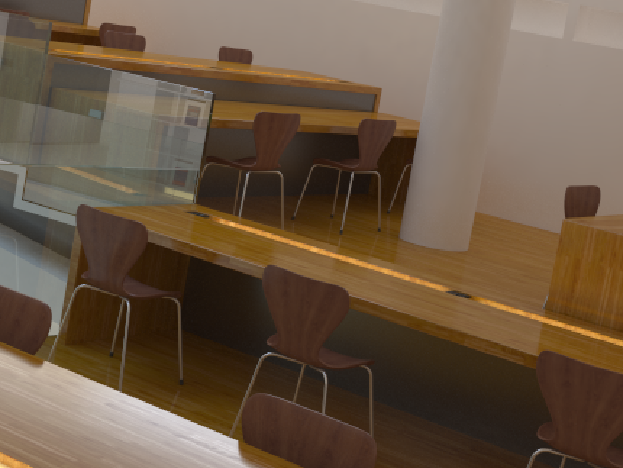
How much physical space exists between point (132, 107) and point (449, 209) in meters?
2.08

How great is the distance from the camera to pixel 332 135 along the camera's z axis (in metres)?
8.94

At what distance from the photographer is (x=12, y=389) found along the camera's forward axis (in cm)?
321

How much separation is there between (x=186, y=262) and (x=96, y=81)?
108 centimetres

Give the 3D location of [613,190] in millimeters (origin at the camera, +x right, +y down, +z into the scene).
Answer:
(2123, -301, 8893)

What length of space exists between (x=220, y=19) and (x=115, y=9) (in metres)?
1.23

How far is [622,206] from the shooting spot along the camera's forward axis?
886 cm

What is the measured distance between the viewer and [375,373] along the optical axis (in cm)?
569

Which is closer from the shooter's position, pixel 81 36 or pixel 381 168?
pixel 381 168

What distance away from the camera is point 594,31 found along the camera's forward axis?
9156 mm

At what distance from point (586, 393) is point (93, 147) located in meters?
3.38

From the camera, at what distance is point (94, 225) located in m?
5.23

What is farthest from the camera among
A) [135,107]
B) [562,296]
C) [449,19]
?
[449,19]

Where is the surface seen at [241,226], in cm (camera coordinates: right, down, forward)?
(-32, -4, 596)

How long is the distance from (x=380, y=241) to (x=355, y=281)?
2.43m

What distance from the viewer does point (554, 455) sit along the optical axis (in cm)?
520

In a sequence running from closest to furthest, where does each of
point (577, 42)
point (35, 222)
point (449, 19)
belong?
point (35, 222) < point (449, 19) < point (577, 42)

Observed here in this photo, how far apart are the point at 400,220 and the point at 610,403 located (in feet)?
14.8

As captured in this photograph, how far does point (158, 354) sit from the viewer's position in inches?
231

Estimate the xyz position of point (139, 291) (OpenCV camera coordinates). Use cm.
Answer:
(-69, 23, 537)

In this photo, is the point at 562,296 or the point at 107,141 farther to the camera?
the point at 107,141

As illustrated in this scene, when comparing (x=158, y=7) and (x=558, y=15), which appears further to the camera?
(x=158, y=7)

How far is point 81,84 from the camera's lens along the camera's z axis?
6649 mm
